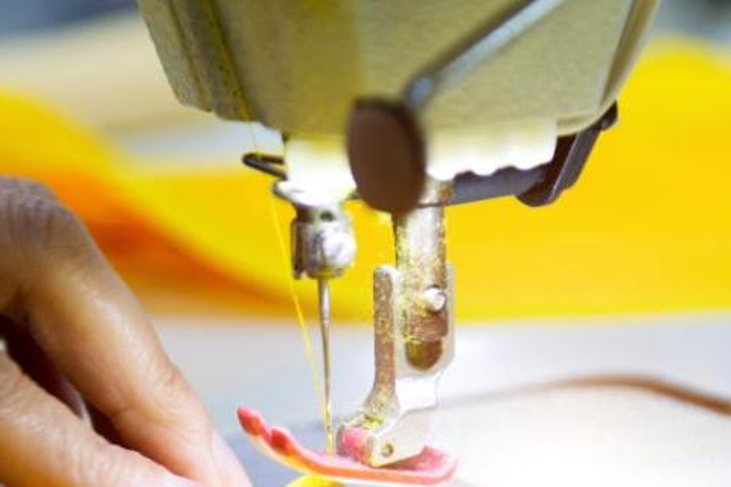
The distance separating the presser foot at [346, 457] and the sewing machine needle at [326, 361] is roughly two centimetres.
